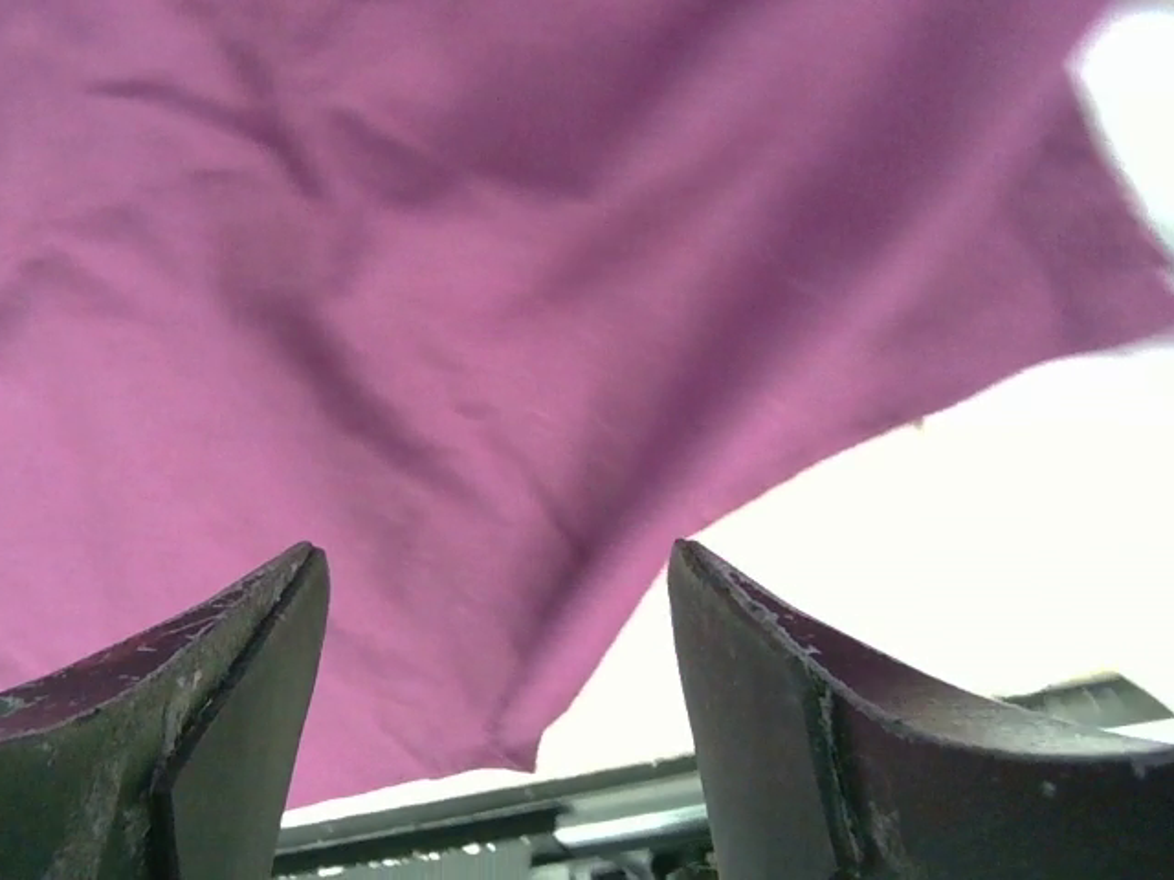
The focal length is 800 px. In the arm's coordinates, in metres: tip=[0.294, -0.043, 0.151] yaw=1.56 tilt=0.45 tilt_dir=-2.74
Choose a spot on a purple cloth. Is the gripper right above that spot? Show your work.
Purple cloth: pixel (417, 283)
Spot straight below the gripper: (579, 335)
Gap right in the picture ≈ -0.055 m
Gap up in the picture ≈ 0.014 m
Picture right, in the arm's axes = (cos(yaw), sin(yaw)) = (cos(1.56), sin(1.56)) = (0.011, 1.000)
Picture up, in the arm's axes = (-sin(yaw), cos(yaw)) = (-1.000, 0.011)
Move = gap right × picture right + gap up × picture up = -0.055 × (0.011, 1.000) + 0.014 × (-1.000, 0.011) = (-0.015, -0.055) m
Target = tip + move = (0.294, -0.043) + (-0.015, -0.055) = (0.279, -0.098) m
Distance to move = √((-0.015)² + (-0.055)²) = 0.057 m
Lined up (within 0.02 m)? 0.057 ≥ 0.02, so no
